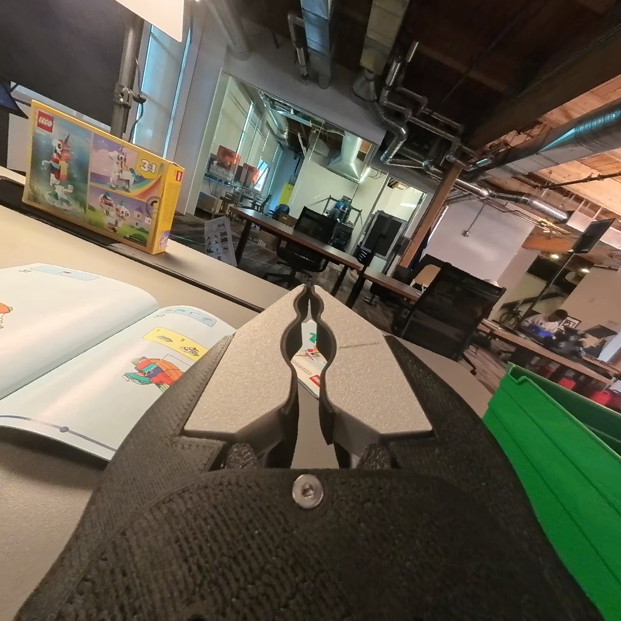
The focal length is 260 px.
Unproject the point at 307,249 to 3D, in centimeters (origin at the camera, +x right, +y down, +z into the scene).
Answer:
(-3.1, -68.0, 292.2)

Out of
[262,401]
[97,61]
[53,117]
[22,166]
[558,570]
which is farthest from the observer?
[22,166]

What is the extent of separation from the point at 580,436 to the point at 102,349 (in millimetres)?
343

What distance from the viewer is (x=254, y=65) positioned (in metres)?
4.184

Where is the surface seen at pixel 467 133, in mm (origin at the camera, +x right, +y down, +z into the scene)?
(2500, -2819, 4148)

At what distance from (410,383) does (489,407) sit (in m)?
0.269

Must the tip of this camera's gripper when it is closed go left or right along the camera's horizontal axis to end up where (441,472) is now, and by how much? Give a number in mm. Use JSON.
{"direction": "right", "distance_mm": 29}

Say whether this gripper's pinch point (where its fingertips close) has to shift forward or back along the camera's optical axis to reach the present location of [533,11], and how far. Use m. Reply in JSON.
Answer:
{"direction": "forward", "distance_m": 2.324}

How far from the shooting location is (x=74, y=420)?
0.136 meters

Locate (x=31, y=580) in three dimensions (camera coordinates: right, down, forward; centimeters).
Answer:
(-10.0, 9.7, 9.4)

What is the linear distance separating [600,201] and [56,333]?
22.504 feet

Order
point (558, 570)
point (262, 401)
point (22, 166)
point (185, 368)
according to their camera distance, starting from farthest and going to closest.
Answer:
point (22, 166) → point (185, 368) → point (262, 401) → point (558, 570)

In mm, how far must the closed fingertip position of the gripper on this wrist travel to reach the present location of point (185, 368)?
125

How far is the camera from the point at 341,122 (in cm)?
433.2

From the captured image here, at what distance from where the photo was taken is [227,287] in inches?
16.77

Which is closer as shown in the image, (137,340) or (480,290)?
(137,340)

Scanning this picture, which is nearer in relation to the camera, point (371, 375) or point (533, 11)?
point (371, 375)

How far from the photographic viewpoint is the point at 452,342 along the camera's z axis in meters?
1.942

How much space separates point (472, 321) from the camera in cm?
185.1

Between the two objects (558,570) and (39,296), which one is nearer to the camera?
(558,570)

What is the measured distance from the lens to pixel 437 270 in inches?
93.17

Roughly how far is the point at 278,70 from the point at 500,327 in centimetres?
494.3

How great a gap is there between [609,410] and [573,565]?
184 millimetres

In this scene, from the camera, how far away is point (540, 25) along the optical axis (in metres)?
2.564

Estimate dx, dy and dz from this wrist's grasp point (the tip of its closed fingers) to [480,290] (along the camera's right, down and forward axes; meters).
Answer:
(1.124, -0.120, 1.573)

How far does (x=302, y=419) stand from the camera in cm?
22.3

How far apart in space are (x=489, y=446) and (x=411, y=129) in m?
5.787
